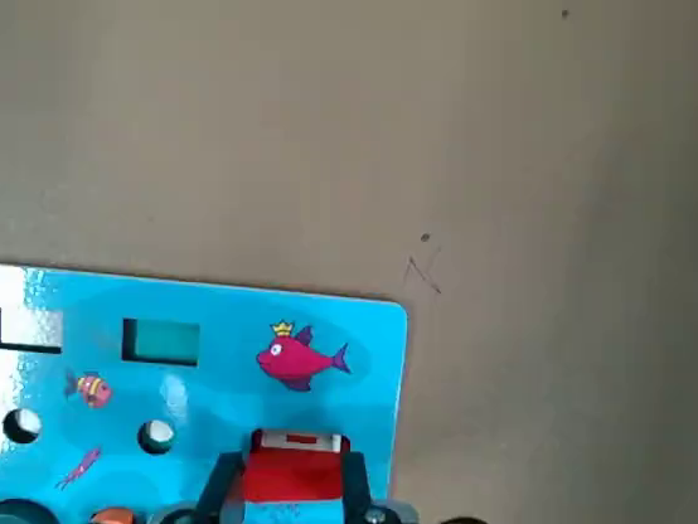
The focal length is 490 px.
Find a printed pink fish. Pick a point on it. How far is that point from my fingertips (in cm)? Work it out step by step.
Where the fingertips would meet: pixel (295, 475), depth ~ 15.6 cm
Printed pink fish: pixel (95, 389), depth ~ 17.4 cm
Ahead = object depth - fingertip depth = 17.4 - 15.6 = 1.8 cm
Right of the fingertips ~ -7.3 cm
Down from the fingertips ~ -2.4 cm
Total distance = sqrt(ahead**2 + right**2 + down**2) = sqrt(1.8**2 + (-7.3)**2 + (-2.4)**2) = 7.9 cm
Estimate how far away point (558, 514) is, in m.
0.185
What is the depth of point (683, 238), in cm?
17.4
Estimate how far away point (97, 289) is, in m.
0.170
